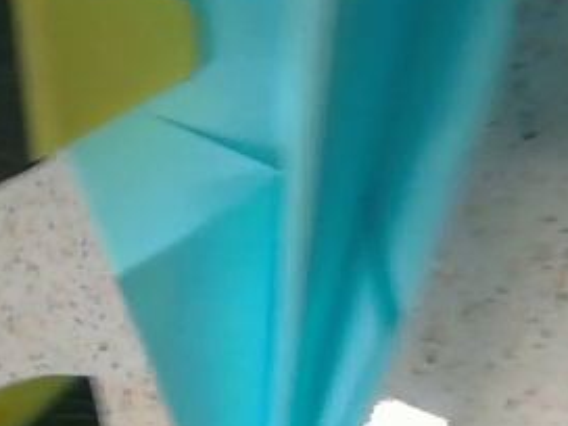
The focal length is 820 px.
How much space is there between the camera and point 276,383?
15.2 cm

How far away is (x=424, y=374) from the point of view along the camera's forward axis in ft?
0.664

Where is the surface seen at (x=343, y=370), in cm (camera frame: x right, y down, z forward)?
(1.1, 2.8, 15.1)

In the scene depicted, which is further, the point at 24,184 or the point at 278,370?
the point at 24,184

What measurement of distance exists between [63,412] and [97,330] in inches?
7.97

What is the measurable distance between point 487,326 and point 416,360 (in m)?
0.022

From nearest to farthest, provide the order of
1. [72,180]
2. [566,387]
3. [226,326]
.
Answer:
[226,326] → [566,387] → [72,180]

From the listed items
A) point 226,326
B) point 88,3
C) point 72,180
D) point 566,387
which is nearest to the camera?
point 88,3

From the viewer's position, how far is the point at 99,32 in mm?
139

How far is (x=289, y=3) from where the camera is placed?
0.146 m

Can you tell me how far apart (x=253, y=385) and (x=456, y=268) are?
0.063 m

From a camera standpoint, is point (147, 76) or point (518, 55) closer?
point (147, 76)

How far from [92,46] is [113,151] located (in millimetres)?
30

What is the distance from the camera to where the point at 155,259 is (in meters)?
0.161

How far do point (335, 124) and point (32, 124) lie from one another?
1.98 inches

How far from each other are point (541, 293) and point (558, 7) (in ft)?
0.210

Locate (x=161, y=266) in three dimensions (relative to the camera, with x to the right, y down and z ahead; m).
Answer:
(-0.023, 0.010, 0.160)

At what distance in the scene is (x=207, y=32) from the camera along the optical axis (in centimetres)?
15.5

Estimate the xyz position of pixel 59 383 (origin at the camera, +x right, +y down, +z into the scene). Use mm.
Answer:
(-23, 17, 89)

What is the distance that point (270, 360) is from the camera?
15.3 cm

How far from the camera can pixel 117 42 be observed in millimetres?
142

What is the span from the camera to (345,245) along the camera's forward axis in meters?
0.149

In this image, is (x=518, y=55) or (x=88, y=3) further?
(x=518, y=55)
